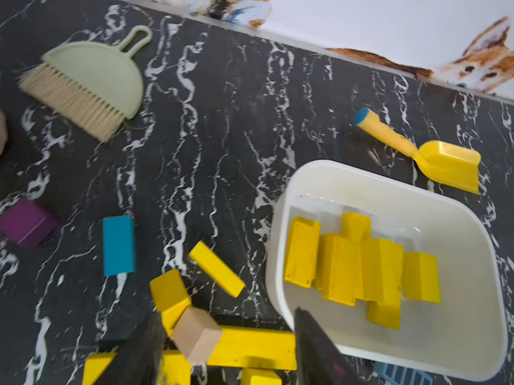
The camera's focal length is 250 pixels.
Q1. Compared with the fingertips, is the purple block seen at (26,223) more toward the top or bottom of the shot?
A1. top

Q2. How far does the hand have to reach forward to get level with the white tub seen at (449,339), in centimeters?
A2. 10.4 centimeters

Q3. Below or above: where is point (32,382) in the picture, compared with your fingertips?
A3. below

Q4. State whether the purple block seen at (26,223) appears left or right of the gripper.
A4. left

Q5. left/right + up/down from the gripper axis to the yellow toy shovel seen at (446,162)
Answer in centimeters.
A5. right 31.3 centimeters, then down 4.8 centimeters

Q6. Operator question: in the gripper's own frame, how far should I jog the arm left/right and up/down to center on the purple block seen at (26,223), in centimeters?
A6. left 17.9 centimeters, then down 4.0 centimeters

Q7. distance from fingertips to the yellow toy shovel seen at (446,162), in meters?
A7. 0.416 meters

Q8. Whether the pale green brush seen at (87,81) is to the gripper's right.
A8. no

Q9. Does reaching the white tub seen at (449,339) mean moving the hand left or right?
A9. right

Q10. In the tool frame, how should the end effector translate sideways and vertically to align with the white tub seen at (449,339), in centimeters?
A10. right 23.4 centimeters, then down 17.1 centimeters

